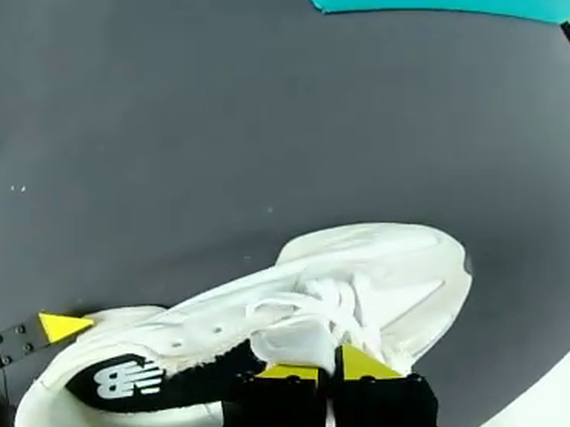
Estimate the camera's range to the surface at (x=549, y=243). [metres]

0.246 m

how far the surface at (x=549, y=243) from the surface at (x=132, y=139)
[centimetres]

38.9 cm

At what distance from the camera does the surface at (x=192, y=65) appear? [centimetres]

23.5 cm

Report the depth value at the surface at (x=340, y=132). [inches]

9.3 in

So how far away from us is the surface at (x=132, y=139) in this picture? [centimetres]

22.4 cm

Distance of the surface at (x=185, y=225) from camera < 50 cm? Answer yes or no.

yes

